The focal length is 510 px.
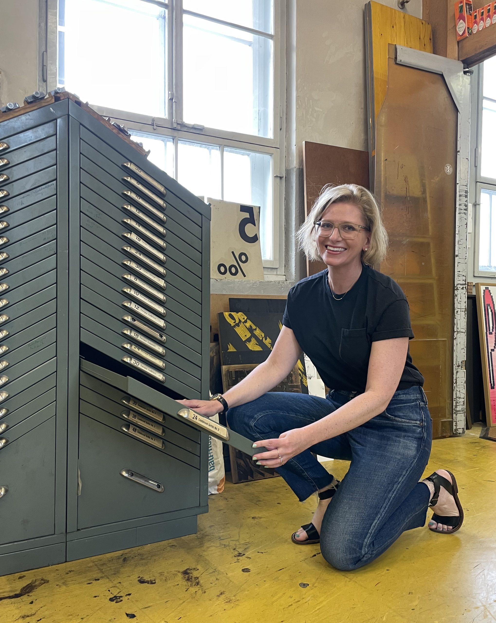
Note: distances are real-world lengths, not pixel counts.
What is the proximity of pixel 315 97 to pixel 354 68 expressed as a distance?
352mm

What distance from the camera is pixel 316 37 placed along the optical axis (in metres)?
2.87

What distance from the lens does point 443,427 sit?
3064 mm

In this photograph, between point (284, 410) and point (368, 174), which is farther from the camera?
point (368, 174)

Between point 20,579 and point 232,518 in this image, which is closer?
point 20,579

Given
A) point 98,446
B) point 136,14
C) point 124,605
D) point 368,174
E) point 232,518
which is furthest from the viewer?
point 368,174

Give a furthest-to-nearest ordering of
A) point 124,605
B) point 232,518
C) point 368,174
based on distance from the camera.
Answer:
point 368,174 > point 232,518 > point 124,605

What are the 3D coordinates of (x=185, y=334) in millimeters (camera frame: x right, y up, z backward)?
(-192, -70, -1562)

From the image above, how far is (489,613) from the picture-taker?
46.6 inches

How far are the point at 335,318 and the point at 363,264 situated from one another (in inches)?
8.2

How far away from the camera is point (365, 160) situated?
9.70ft

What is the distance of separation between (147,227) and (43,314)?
0.38m

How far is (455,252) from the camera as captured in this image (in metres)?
3.15

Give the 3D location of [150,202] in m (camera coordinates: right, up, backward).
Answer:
(-0.28, 0.32, -1.48)

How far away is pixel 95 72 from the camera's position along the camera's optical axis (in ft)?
7.76

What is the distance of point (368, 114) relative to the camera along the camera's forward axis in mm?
3031

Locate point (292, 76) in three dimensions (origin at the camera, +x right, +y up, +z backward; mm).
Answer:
(251, 1312, -2832)

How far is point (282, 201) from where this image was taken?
113 inches

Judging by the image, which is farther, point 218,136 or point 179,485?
point 218,136

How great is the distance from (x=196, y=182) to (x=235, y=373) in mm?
1024

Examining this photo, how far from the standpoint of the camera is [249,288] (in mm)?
2646

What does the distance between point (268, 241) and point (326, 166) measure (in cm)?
53

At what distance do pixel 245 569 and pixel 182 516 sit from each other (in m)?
0.28
